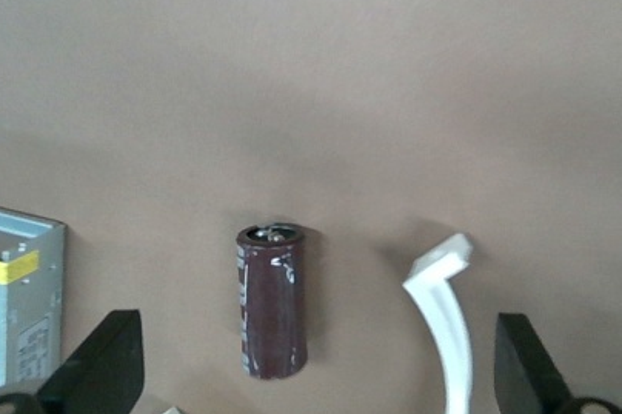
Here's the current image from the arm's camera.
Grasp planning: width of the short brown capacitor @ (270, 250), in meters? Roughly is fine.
0.03 m
